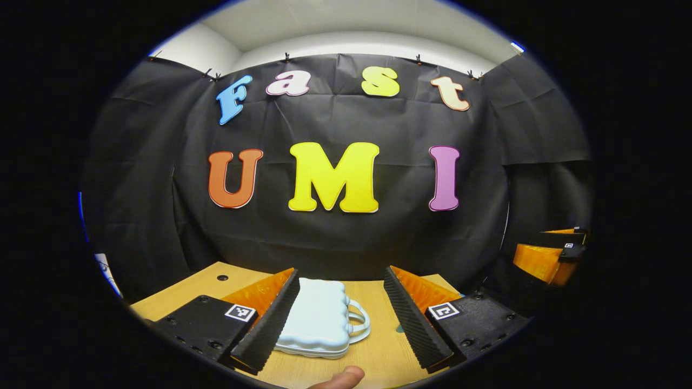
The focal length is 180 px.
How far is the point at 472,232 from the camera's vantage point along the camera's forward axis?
0.61 m

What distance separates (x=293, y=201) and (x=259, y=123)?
17.08 inches

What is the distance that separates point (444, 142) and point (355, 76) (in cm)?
53.8

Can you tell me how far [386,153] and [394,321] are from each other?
0.67m

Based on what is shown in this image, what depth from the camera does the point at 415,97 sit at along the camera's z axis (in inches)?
24.61

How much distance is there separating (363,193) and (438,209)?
0.32 meters

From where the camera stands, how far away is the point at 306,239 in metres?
0.62

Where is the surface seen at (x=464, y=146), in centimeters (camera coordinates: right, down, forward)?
(53.7, -25.3, 60.5)

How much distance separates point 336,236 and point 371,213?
16.0 cm

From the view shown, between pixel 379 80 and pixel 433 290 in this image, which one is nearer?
pixel 433 290

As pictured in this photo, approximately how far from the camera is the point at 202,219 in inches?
24.05

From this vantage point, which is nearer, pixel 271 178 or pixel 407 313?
pixel 407 313

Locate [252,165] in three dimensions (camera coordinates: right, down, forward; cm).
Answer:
(-38.8, -14.6, 63.4)

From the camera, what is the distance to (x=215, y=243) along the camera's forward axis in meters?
0.62

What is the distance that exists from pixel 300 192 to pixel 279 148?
224mm

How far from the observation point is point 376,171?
0.62 meters

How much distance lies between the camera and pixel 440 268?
0.64 m

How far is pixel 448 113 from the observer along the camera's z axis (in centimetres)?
61.4

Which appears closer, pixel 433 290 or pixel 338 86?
pixel 433 290

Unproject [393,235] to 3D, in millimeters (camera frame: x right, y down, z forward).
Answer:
(187, 173, 625)

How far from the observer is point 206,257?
24.79 inches
